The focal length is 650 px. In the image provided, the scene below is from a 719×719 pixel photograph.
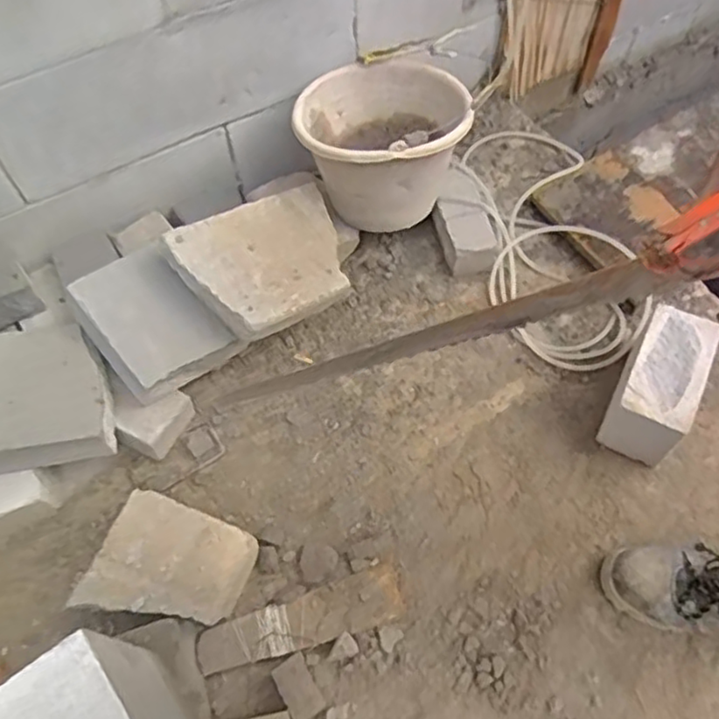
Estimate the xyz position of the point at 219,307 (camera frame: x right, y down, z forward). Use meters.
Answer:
(-0.219, -0.081, 1.015)

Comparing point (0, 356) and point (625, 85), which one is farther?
point (625, 85)

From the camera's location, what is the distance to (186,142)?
3.757ft

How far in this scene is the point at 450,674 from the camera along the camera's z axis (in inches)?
36.06

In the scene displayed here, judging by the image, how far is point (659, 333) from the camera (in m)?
1.02

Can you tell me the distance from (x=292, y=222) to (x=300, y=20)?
1.078 feet

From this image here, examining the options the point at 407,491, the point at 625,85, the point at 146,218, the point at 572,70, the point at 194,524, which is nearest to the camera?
the point at 194,524

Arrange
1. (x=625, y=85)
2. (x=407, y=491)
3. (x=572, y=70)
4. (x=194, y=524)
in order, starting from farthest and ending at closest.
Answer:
(x=625, y=85), (x=572, y=70), (x=407, y=491), (x=194, y=524)

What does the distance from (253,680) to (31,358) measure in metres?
0.59

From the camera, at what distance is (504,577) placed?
97.5 centimetres

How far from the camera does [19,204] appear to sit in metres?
1.08

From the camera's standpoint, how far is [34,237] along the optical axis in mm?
1134

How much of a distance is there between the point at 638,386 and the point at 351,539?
19.42 inches

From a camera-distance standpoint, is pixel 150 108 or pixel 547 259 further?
pixel 547 259

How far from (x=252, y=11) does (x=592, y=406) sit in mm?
849

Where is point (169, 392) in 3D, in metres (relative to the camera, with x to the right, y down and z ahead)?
(-0.315, 0.054, 1.079)

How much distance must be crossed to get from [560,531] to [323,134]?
31.69 inches

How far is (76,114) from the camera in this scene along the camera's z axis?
1005 mm

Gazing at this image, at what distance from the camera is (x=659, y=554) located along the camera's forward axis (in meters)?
0.95

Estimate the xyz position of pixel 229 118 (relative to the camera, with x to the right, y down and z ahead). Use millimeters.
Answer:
(-230, -426, 1149)

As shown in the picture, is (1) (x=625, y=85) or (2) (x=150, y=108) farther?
(1) (x=625, y=85)

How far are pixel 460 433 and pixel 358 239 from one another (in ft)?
1.35

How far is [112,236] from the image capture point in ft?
3.97
